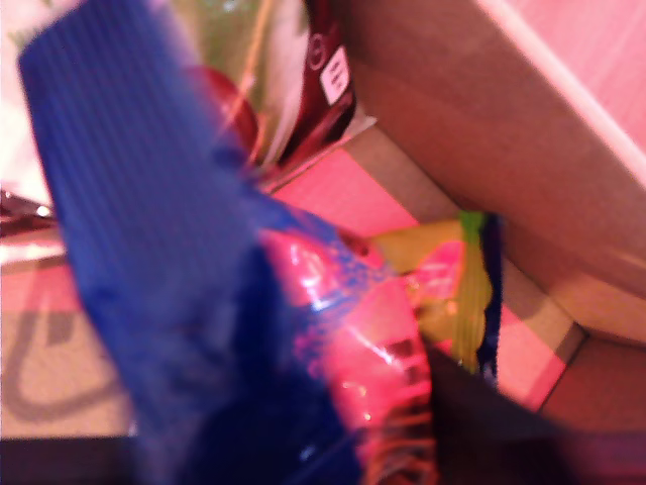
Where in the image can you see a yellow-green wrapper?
(453, 273)

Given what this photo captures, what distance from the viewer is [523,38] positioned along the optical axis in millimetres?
88

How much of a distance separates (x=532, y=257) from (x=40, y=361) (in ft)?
0.496

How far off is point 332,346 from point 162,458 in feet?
0.115

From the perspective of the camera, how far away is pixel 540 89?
9.3cm

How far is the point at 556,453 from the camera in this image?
66 mm

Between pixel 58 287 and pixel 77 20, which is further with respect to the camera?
pixel 58 287

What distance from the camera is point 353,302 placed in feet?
0.307

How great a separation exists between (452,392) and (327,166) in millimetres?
83

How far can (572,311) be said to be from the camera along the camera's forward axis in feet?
0.535

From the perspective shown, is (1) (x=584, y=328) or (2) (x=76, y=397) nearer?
(2) (x=76, y=397)

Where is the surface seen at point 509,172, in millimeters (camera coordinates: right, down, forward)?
(48, -20, 123)

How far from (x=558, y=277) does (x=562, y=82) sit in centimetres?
7.9

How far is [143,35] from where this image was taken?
0.238 ft

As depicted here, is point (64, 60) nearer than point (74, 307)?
Yes

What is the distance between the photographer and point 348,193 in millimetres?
151

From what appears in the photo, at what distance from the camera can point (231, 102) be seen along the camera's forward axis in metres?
0.089

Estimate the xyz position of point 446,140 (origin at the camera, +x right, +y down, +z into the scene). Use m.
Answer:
(0.034, -0.031, 0.132)
